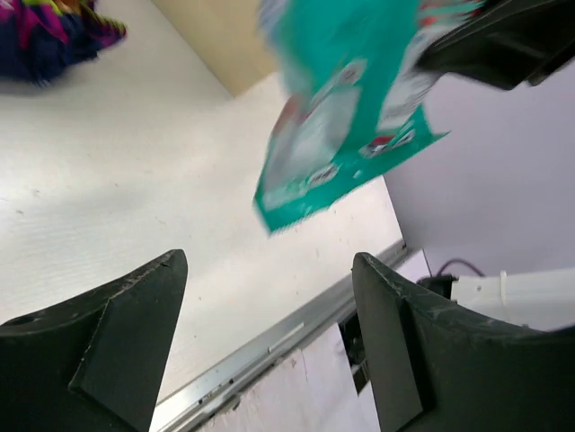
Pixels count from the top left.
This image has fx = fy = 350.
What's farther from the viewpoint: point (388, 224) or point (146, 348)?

Point (388, 224) lies farther out.

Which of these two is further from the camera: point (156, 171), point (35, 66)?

I'd go with point (156, 171).

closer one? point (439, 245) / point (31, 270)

Going with point (31, 270).

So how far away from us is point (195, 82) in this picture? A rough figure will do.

I'd say 43cm.

